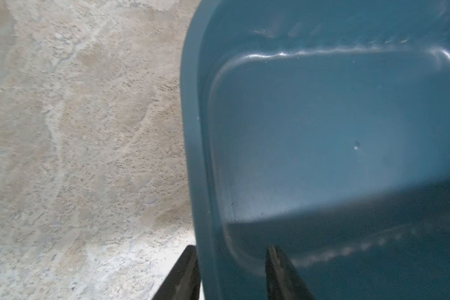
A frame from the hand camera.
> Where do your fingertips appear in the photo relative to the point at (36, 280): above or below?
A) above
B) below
A
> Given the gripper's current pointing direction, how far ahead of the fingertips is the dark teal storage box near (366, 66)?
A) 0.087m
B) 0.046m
A
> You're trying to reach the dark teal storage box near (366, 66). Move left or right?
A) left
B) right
B
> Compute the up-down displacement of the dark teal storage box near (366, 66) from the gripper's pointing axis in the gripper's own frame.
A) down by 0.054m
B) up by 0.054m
B
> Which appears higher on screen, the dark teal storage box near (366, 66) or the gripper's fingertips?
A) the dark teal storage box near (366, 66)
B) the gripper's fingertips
A
